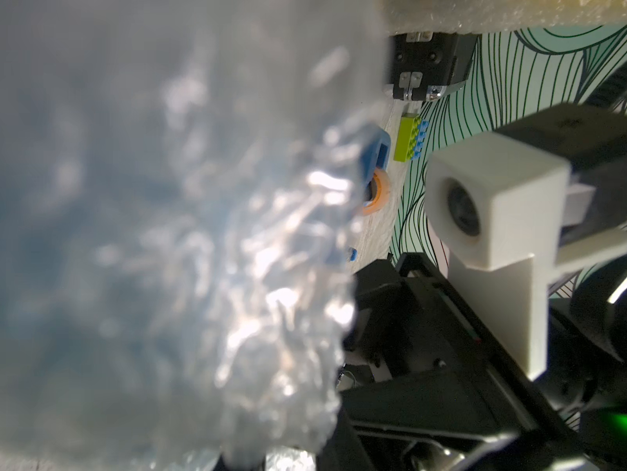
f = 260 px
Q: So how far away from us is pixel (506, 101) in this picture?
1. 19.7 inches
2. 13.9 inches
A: 1
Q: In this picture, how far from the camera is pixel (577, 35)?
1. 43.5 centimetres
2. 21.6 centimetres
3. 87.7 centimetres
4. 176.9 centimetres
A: 1
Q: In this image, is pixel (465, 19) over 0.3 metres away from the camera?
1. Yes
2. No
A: 2
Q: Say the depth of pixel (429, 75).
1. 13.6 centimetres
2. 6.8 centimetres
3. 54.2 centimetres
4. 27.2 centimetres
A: 4
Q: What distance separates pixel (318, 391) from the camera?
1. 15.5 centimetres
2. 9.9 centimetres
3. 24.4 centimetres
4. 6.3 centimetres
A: 4
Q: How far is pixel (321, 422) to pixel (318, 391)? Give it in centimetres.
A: 1.2 centimetres
